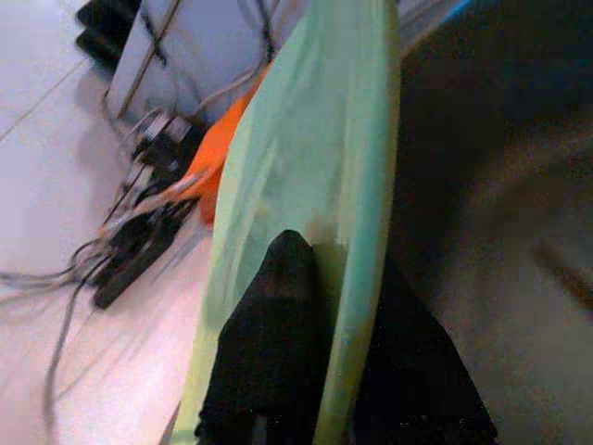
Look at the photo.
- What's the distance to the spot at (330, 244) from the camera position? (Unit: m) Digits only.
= 0.090
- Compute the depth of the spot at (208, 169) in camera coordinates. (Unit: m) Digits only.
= 0.429
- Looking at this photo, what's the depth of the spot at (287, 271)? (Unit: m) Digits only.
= 0.072
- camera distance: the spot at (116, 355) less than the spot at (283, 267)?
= nope
